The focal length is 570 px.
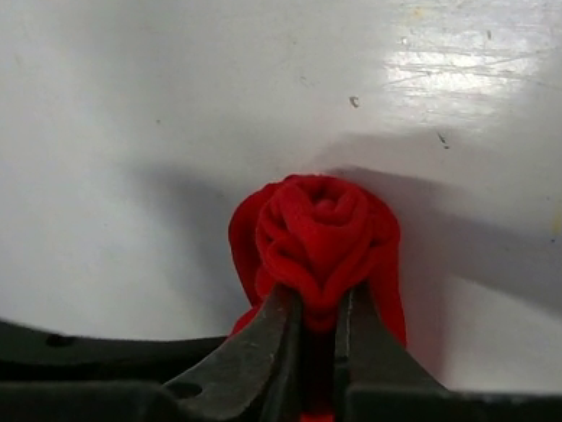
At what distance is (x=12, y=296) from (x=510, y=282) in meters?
0.415

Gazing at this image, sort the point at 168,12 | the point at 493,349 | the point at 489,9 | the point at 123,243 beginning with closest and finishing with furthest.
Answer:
the point at 489,9, the point at 493,349, the point at 168,12, the point at 123,243

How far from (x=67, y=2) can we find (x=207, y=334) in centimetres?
14.9

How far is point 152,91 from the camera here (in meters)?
0.201

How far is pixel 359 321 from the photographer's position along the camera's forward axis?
10.7 centimetres

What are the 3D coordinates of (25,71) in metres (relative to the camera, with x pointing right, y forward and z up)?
(-0.109, 0.257, 0.060)

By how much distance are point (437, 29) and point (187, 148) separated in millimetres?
109

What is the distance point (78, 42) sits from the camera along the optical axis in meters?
0.217

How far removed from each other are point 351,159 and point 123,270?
0.576 ft

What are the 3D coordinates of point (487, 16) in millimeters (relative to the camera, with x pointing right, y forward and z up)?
(42, 111, 39)

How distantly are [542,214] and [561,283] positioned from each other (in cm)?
1.9

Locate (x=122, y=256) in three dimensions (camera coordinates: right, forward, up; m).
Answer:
(-0.076, 0.287, -0.022)

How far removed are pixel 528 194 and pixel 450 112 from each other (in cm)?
2.6

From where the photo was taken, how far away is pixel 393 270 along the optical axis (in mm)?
149

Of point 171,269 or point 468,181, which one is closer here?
point 468,181

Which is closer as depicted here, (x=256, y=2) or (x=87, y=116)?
(x=256, y=2)

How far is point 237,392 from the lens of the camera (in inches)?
2.94

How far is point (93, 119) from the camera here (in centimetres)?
23.8

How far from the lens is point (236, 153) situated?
0.187 metres

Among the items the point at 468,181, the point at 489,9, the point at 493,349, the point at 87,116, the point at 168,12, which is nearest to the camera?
the point at 489,9

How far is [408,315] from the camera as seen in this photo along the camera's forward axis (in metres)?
0.170

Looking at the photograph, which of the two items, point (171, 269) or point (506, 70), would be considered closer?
point (506, 70)

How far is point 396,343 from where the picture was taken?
0.095 metres
